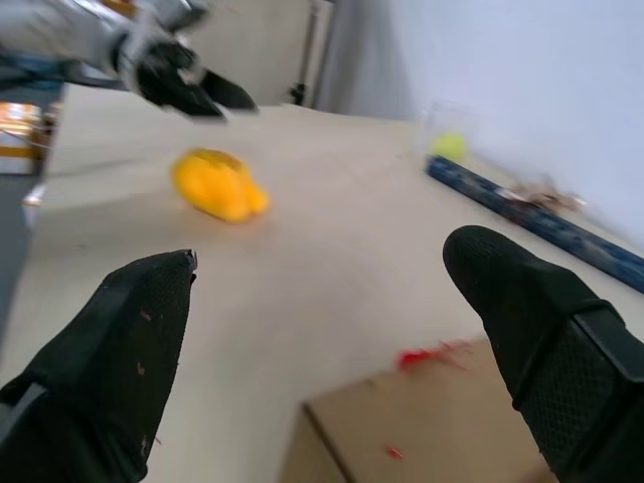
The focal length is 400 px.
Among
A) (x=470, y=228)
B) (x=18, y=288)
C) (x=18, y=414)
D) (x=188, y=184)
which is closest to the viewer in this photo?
(x=18, y=414)

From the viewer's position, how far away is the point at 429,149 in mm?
735

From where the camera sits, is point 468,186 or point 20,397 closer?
point 20,397

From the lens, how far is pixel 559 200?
60.1 centimetres

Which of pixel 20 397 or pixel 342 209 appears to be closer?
pixel 20 397

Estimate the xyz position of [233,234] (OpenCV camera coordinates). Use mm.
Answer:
(-79, -6, 381)

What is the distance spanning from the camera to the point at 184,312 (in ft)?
0.309

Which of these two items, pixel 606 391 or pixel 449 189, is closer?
pixel 606 391

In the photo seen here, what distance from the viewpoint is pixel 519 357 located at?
0.075 m

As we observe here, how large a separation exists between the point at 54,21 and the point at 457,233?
41.6 cm

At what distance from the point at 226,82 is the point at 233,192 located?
0.389 feet

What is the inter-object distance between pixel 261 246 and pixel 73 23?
263 mm

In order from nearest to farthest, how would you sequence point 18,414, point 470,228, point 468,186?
point 18,414 → point 470,228 → point 468,186

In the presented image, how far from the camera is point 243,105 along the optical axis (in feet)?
1.344

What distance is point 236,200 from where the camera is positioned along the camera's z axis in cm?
37.8

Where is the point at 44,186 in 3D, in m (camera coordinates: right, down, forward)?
(-0.260, -0.052, 0.375)

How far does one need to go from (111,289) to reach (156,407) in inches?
0.92

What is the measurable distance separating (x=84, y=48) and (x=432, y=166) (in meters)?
0.489

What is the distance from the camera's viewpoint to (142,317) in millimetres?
69

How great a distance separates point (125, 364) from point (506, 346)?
71mm

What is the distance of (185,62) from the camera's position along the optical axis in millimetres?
365

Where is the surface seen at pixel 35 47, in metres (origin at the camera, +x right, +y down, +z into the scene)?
(-0.260, -0.179, 0.362)

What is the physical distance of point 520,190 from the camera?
0.598m
